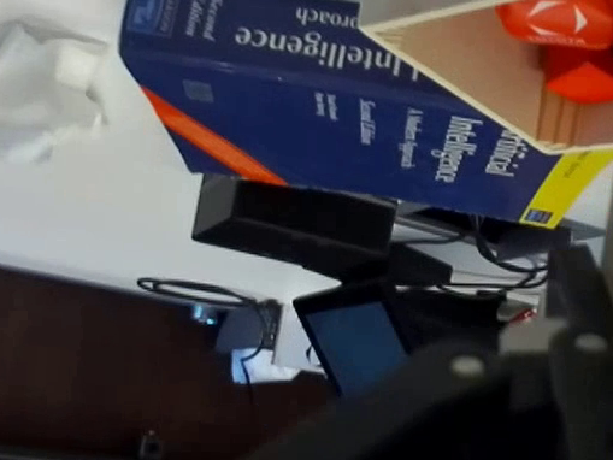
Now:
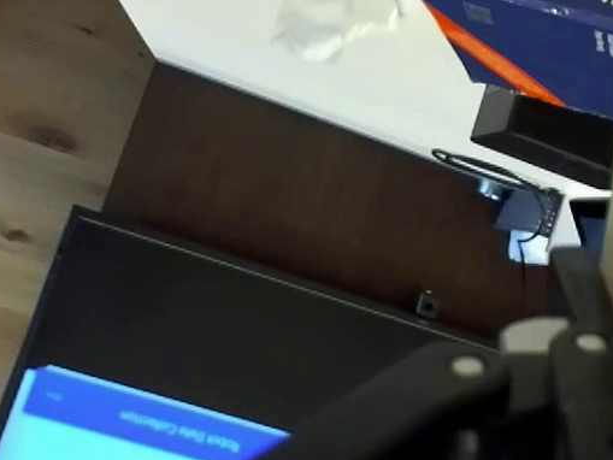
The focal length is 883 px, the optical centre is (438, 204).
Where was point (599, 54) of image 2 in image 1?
[319, 119]
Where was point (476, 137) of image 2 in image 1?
[198, 235]
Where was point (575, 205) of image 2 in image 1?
[298, 304]
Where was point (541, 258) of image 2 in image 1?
[267, 372]
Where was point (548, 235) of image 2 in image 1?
[272, 346]
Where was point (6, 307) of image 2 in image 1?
out of view
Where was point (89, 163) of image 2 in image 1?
out of view
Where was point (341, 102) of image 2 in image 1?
[29, 241]
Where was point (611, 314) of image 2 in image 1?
on the gripper
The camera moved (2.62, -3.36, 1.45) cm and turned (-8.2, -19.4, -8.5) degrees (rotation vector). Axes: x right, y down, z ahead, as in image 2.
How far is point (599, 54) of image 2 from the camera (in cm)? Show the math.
In image 1: (319, 119)
Lens distortion: small
Corrected for the turn = (319, 119) rotated by (8.2, 19.4, 8.5) degrees = (646, -9)
Disparity in y = -9 - 54 = -63 px
Pixels from centre = -9 - 204 = -213 px
Depth = (focal length * move down - pixels from centre * move ahead) / disparity = (883 * (-3.36) - (-213) * 1.45) / (-63) = (-2966.88 - (-308.85)) / (-63) = -2658.03 / (-63) = 42.2 cm
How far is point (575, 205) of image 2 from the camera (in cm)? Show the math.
In image 1: (298, 304)
Lens distortion: small
Corrected for the turn = (298, 304) rotated by (8.2, 19.4, 8.5) degrees = (595, 177)
Disparity in y = 177 - 205 = -28 px
Pixels from centre = 177 - 204 = -27 px
Depth = (focal length * move down - pixels from centre * move ahead) / disparity = (883 * (-3.36) - (-27) * 1.45) / (-28) = (-2966.88 - (-39.15)) / (-28) = -2927.73 / (-28) = 104.6 cm
